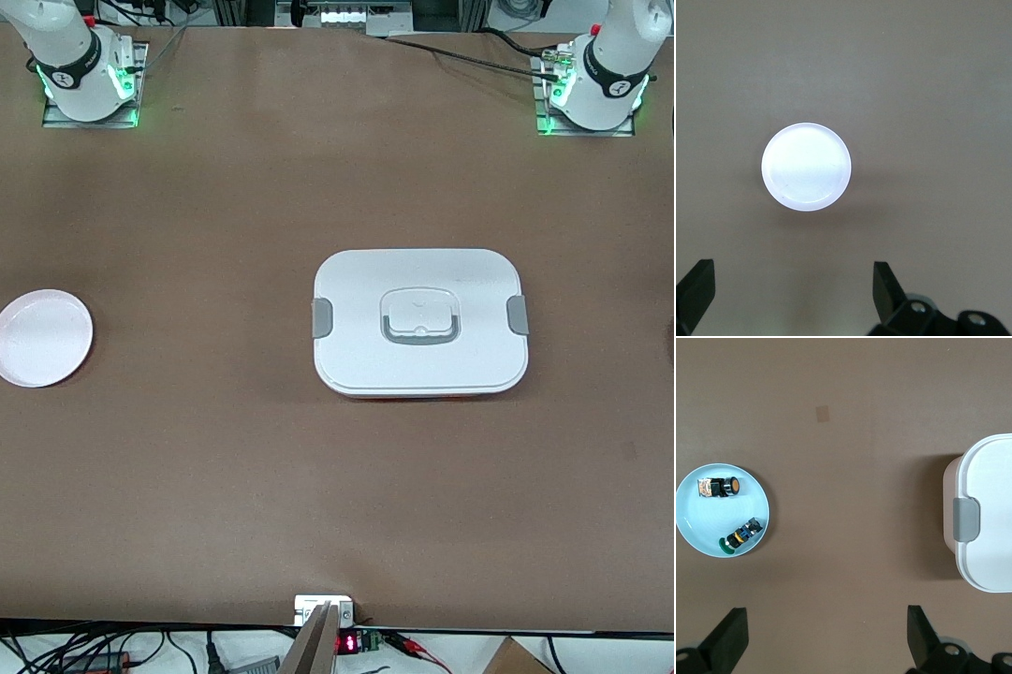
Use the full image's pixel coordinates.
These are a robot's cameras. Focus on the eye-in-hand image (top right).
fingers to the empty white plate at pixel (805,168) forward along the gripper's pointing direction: 407 mm
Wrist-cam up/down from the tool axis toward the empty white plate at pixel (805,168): Up
